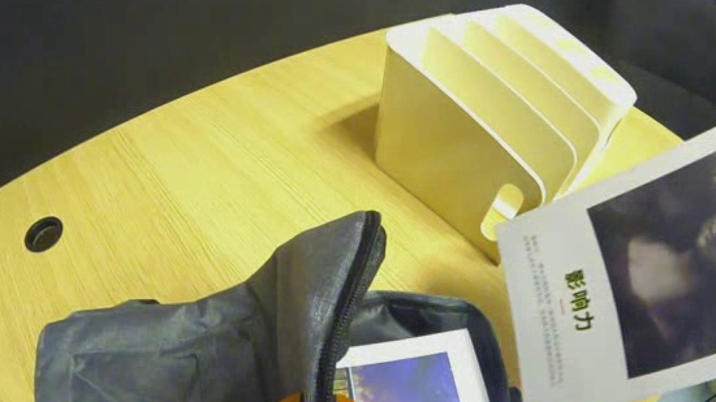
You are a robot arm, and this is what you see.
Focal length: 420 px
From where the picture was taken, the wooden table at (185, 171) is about 0.497 meters away.
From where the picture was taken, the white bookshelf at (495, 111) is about 0.442 meters away.
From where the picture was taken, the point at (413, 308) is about 0.354 meters away.
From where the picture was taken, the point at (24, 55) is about 0.354 meters away.
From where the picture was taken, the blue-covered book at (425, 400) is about 0.301 meters away.
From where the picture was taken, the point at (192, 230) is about 0.435 meters away.
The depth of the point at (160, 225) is 0.434 meters.
